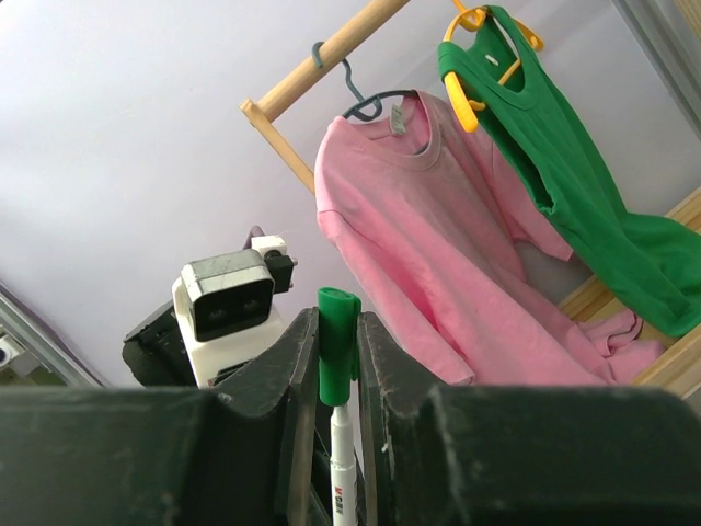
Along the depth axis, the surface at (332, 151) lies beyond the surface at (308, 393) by 0.342 metres.
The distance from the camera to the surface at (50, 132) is 0.605 metres.
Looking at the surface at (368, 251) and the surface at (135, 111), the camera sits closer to the surface at (368, 251).
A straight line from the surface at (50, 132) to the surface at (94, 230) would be 0.148 metres long.
